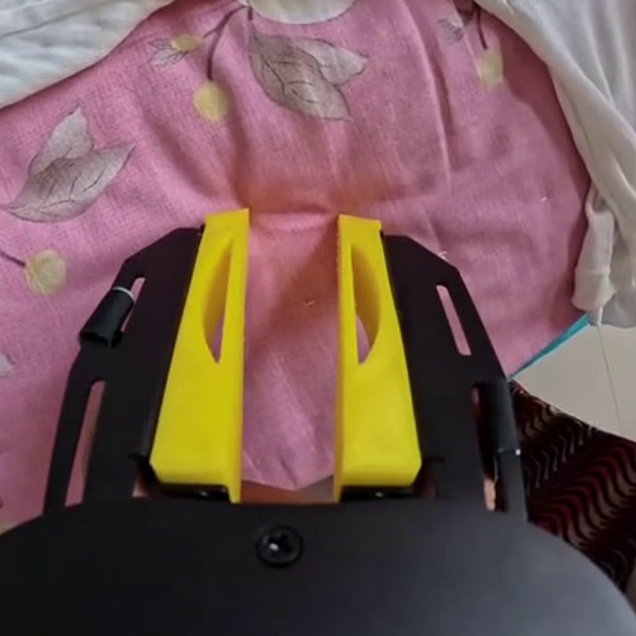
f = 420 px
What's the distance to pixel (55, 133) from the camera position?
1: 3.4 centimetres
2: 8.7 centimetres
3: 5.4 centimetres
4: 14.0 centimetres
4
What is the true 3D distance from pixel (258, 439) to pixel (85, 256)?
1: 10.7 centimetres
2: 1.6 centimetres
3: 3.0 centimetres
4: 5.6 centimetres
1
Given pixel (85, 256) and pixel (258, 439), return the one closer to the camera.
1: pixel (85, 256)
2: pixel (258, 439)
1
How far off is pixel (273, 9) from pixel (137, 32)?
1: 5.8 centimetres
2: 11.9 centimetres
1
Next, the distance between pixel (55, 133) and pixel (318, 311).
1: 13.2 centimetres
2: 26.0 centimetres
1
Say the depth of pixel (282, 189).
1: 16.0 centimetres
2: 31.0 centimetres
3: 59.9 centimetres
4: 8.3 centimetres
1
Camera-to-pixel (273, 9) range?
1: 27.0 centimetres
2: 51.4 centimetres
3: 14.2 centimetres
3
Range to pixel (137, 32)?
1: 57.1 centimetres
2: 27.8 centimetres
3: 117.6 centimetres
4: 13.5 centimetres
4
